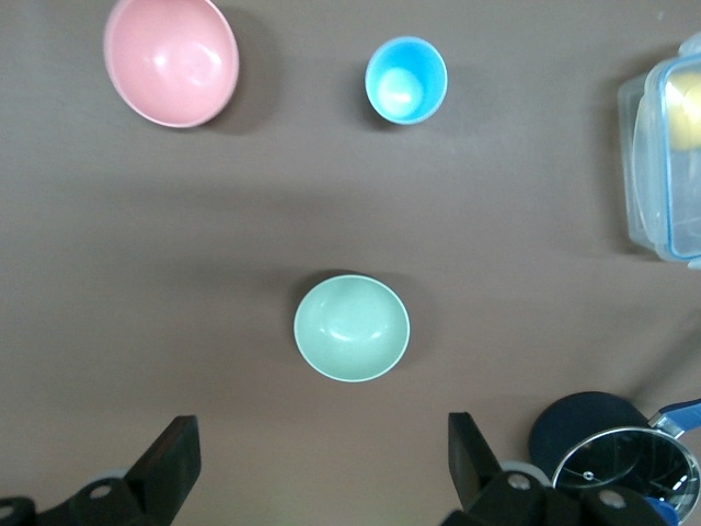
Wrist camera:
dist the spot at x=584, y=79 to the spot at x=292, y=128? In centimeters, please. 32.8 cm
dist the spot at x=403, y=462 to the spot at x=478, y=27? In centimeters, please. 56.0 cm
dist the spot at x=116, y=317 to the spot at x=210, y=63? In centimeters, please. 34.5 cm
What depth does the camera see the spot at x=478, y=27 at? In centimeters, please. 45.4 cm
